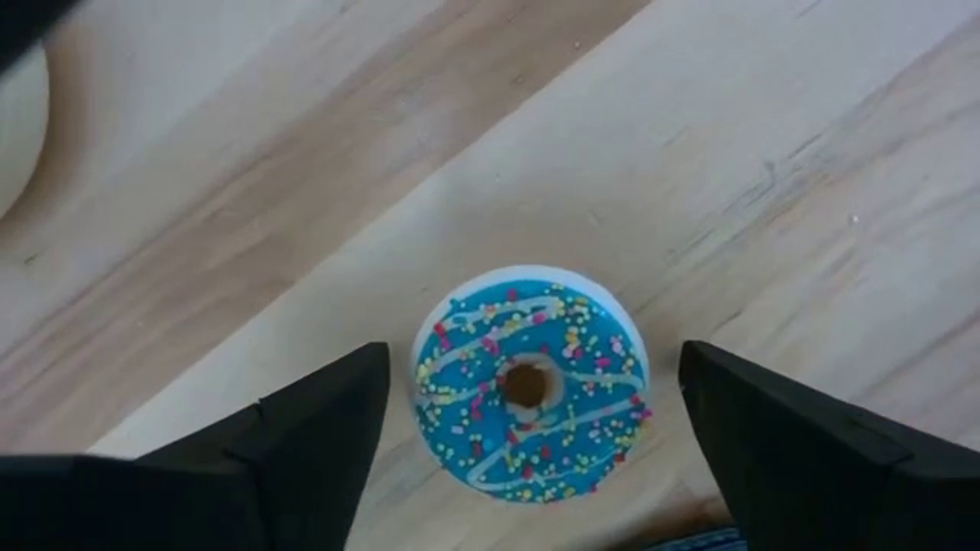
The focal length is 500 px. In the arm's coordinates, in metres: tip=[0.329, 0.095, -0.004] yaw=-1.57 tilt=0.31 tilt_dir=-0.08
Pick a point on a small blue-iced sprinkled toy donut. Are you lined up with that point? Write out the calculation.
Small blue-iced sprinkled toy donut: pixel (530, 381)
Going straight down, the gripper lands at: (539, 366)
Offset right in the picture ≈ -0.003 m
Offset up in the picture ≈ -0.002 m
Picture right, in the arm's axes = (cos(yaw), sin(yaw)) = (cos(-1.57), sin(-1.57)) = (0.001, -1.000)
Picture up, in the arm's axes = (-sin(yaw), cos(yaw)) = (1.000, 0.001)
Move = offset right × picture right + offset up × picture up = -0.003 × (0.001, -1.000) + (-0.002) × (1.000, 0.001) = (-0.002, 0.003) m
Goal = tip + move = (0.329, 0.095) + (-0.002, 0.003) = (0.327, 0.098) m
Distance to move = √((-0.002)² + 0.003²) = 0.004 m
Lined up (within 0.02 m)? 0.004 < 0.02, so yes
